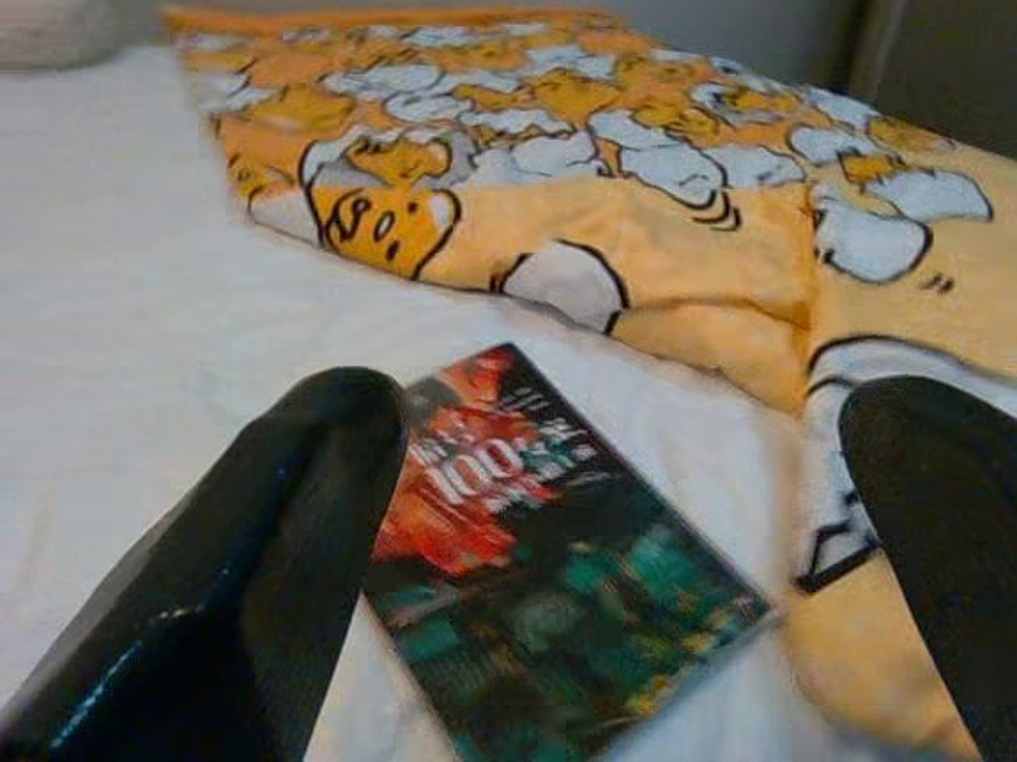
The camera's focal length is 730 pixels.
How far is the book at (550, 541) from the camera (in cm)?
33.0
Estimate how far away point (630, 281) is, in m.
0.450
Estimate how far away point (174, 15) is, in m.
1.037
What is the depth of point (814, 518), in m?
0.335
